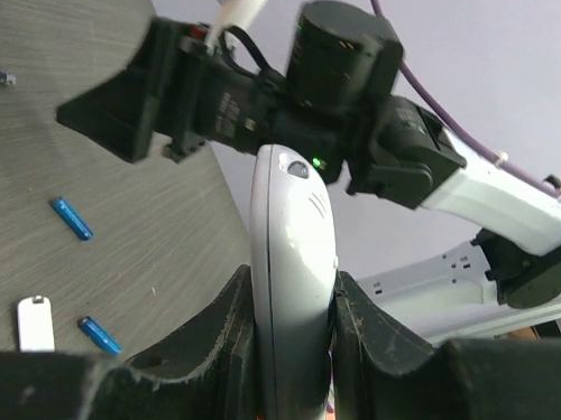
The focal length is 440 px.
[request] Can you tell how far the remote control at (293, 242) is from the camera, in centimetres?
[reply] roughly 9.3 cm
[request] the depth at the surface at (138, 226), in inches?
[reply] roughly 18.9 in
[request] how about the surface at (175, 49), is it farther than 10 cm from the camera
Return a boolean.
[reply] true
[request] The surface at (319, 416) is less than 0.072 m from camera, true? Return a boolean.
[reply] false
